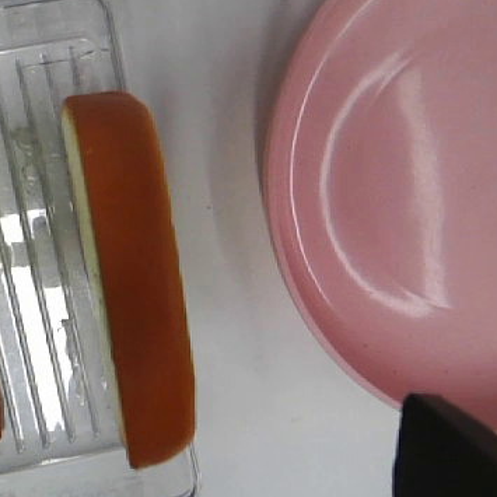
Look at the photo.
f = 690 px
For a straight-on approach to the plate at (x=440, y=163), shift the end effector 11.8 cm to the right and 0.9 cm up.
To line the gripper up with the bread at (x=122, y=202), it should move 0.9 cm to the left and 3.2 cm up.
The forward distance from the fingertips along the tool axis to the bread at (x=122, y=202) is 4.6 cm.
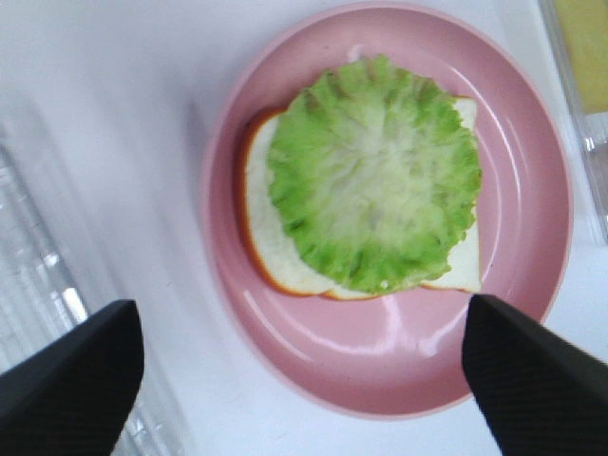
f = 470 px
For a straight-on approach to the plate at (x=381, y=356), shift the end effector 4.6 cm to the right and 9.8 cm down.
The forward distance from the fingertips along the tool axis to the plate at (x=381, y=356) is 11.2 cm.
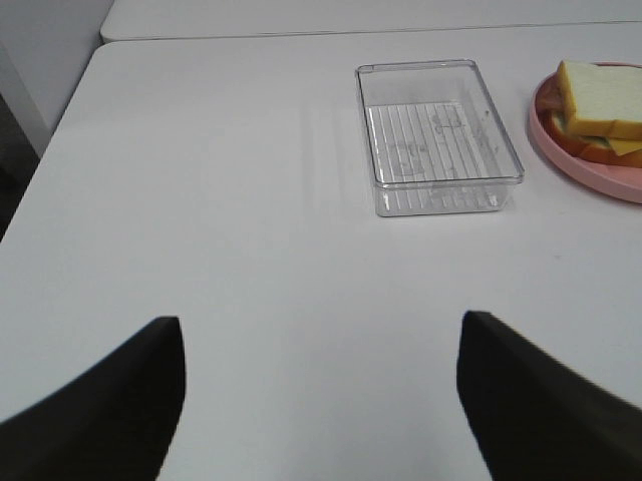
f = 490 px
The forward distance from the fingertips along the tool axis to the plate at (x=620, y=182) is 33.7 cm.
